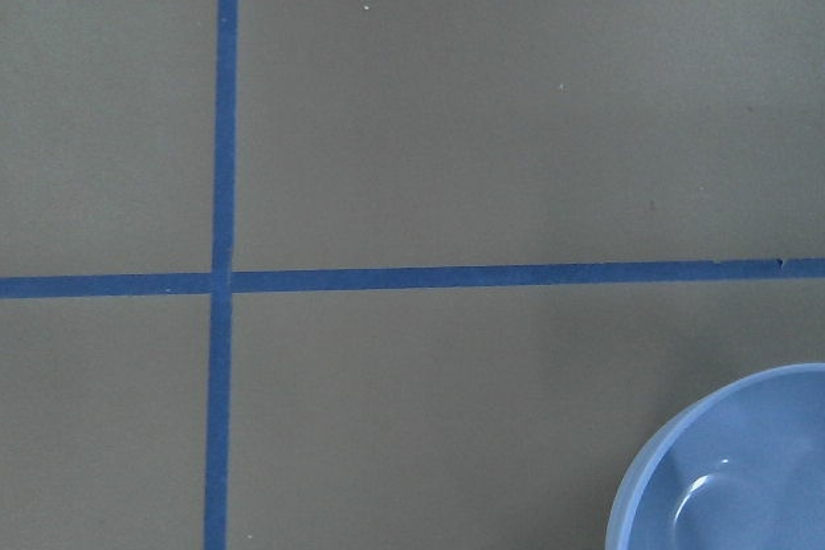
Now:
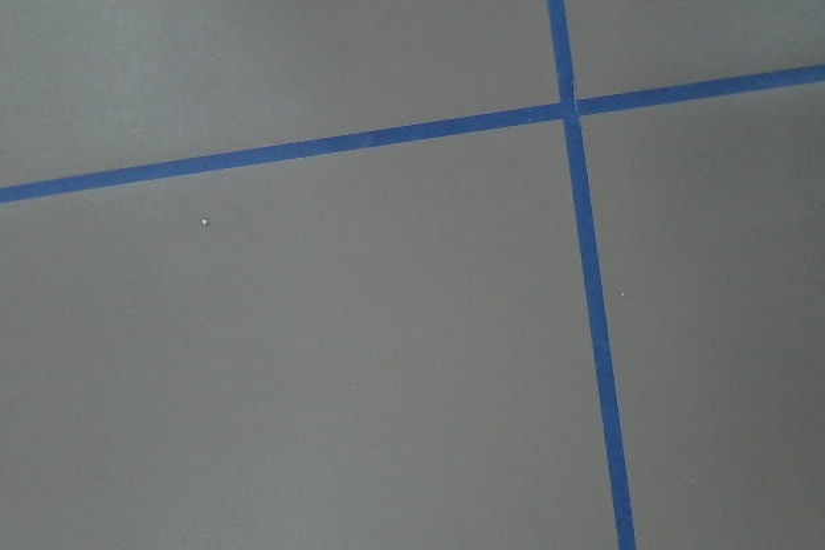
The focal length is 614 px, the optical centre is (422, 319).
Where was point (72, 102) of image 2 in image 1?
out of view
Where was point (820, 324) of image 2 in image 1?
out of view
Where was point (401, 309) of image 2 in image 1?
out of view
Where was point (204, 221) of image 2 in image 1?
out of view
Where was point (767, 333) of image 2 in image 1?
out of view
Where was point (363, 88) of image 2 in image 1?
out of view
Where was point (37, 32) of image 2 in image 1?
out of view
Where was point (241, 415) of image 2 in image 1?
out of view
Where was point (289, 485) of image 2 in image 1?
out of view
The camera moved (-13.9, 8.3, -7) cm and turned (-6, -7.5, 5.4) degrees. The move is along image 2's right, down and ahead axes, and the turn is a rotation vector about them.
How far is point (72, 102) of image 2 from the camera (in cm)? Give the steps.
Match in image 1: out of view, so can't triangulate
Estimated depth ≈ 39.9 cm
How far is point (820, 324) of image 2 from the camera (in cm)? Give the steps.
Match in image 1: out of view, so can't triangulate
Estimated depth ≈ 35.2 cm
